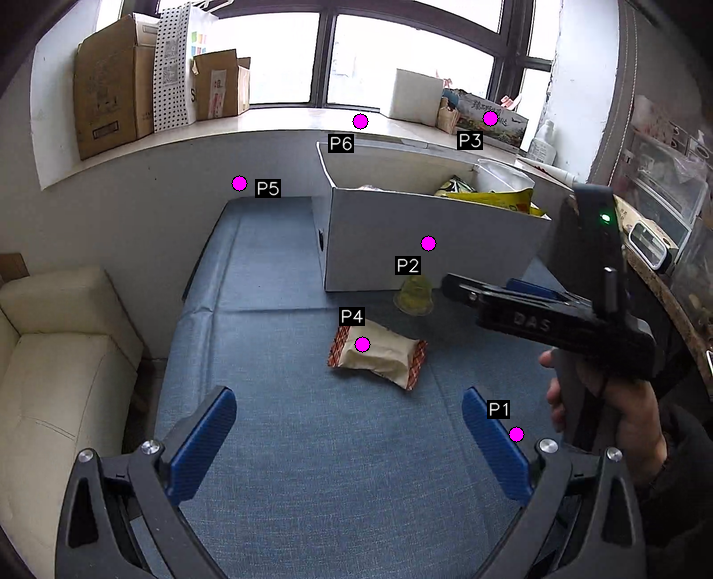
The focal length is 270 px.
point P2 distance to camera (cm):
27.5
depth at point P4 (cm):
23.6
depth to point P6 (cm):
55.2
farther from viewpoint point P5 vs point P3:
point P3
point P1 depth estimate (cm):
7.1
